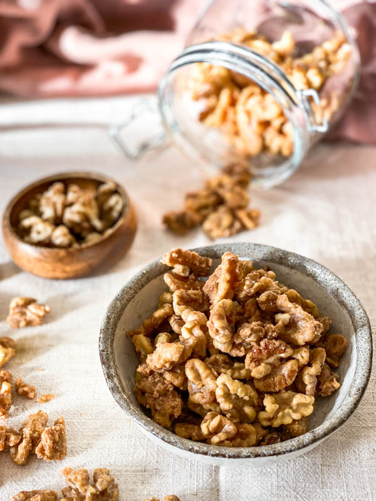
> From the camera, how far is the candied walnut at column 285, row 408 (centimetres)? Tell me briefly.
42.4 centimetres from the camera.
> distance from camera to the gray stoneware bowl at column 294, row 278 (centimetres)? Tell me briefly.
The depth is 47.5 centimetres.
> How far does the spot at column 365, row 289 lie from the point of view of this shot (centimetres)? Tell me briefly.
About 52.6 centimetres.
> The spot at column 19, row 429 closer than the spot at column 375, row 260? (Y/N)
Y
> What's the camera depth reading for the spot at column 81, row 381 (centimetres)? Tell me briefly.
It's 48.6 centimetres away.
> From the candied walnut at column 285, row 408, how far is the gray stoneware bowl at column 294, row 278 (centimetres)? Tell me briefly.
8.0 centimetres or so.
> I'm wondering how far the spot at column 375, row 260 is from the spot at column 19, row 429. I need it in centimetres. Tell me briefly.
Approximately 24.0 centimetres.
